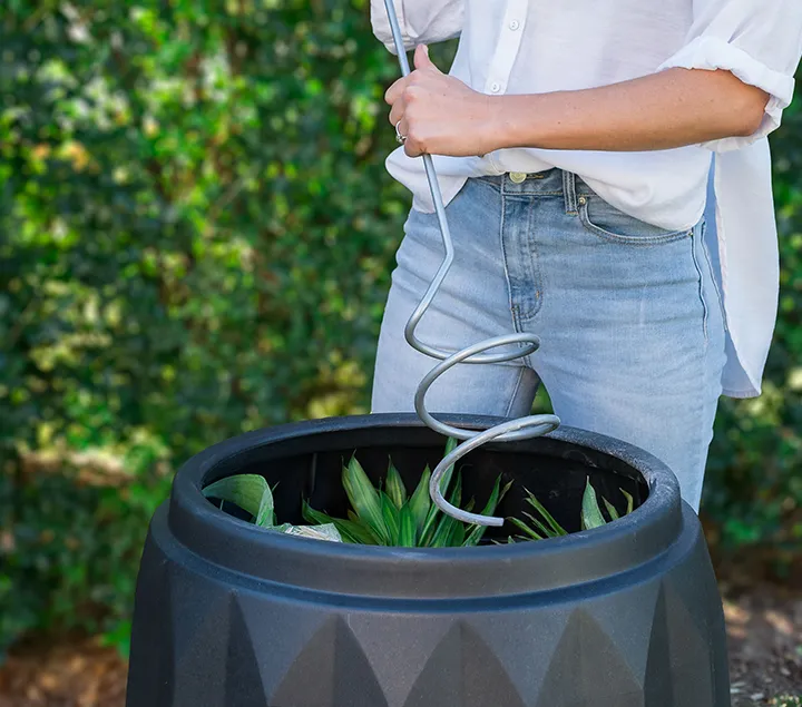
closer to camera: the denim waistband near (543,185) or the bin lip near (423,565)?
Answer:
The bin lip.
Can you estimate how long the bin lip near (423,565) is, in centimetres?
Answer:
49.4 cm.
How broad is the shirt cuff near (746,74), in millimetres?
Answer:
120 mm.
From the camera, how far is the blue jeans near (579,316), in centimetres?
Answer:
210.0 cm.
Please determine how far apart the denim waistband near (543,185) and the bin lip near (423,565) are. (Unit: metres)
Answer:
0.582 m.
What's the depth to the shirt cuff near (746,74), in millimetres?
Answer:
1869 mm.
